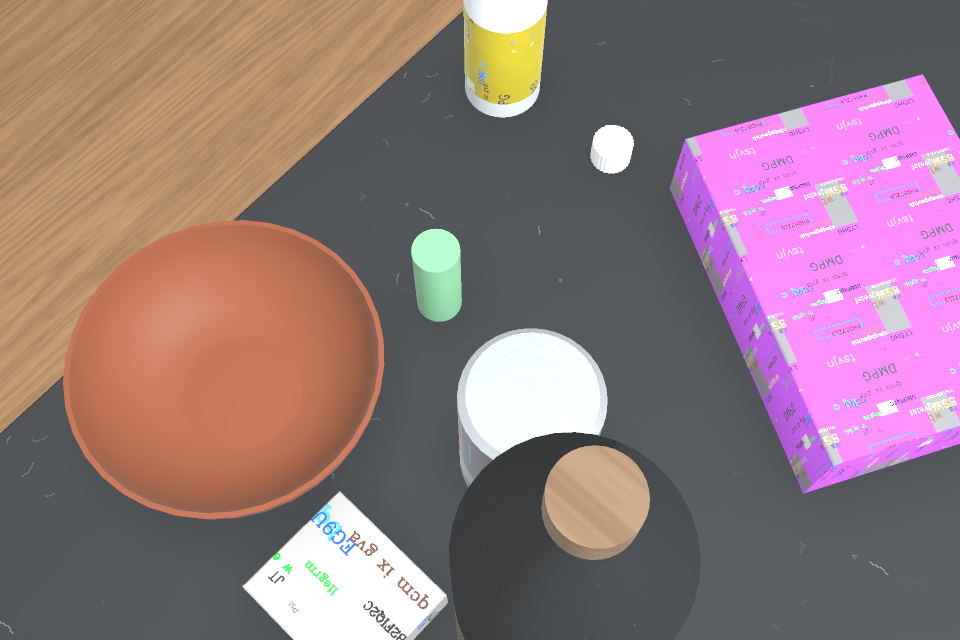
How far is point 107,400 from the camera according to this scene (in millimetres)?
628

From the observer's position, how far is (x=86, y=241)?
163.4 centimetres

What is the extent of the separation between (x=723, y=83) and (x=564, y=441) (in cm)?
43.2

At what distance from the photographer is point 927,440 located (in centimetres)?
59.9

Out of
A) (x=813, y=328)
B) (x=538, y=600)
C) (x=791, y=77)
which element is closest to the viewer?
(x=538, y=600)

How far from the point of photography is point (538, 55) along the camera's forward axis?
69.2cm

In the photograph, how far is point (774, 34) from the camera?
76.1 centimetres

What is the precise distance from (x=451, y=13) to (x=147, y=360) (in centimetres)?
127.3

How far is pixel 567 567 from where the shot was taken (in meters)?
0.33

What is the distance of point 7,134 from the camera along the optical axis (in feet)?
5.60

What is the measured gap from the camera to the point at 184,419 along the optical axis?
645mm

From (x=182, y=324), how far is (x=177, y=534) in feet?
0.41

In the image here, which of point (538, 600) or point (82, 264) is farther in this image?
point (82, 264)

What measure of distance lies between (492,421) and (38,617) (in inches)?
11.06

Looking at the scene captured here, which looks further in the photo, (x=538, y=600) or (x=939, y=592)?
(x=939, y=592)

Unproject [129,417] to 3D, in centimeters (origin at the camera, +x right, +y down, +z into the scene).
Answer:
(-20.1, 5.6, 63.3)

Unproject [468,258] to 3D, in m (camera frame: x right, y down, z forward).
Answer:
(-0.007, -0.038, 0.692)
